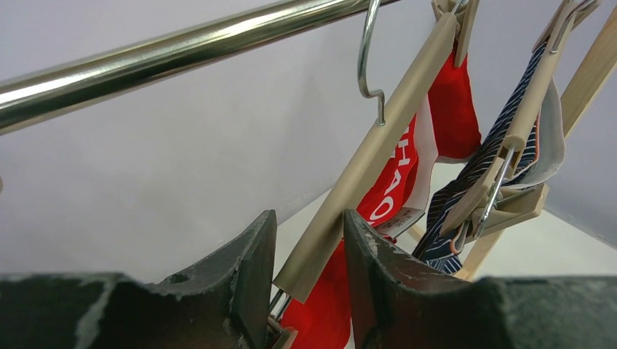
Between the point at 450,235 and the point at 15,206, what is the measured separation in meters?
0.487

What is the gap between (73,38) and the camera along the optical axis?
0.325m

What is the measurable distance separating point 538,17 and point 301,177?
0.549 metres

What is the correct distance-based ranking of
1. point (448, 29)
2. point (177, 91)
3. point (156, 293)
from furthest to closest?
point (177, 91) → point (448, 29) → point (156, 293)

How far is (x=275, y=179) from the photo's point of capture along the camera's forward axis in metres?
0.655

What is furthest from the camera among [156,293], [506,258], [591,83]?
[506,258]

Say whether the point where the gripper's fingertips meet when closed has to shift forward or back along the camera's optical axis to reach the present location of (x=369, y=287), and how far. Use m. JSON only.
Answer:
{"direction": "back", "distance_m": 0.071}

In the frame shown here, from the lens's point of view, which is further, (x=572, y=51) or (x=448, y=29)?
(x=572, y=51)

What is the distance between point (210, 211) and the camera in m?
0.592

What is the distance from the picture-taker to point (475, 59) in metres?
0.709

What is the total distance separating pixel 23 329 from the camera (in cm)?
3.1

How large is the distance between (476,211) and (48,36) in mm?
415

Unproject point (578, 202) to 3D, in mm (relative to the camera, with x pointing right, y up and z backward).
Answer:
(586, -60, -689)

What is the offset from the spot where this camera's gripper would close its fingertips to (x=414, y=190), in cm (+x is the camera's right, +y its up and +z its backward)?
(6.8, 0.9, -5.8)

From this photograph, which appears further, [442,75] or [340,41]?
[340,41]

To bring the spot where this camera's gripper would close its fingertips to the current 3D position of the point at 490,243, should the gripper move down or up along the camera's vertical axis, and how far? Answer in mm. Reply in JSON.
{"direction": "down", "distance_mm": 86}

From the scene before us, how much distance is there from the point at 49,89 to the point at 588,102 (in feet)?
1.294

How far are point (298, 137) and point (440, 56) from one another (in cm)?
46.0

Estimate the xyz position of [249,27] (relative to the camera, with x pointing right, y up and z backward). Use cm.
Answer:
(-1.7, 4.1, -8.6)

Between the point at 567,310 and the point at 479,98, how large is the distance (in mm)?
833

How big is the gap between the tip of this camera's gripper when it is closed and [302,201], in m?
0.593

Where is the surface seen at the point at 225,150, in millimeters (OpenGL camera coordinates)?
(-149, 42, -537)

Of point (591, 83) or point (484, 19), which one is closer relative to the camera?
point (591, 83)

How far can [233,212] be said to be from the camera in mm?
630

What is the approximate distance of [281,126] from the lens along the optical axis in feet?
1.916

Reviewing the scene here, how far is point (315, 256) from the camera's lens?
13.8 centimetres

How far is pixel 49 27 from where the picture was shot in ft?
1.014
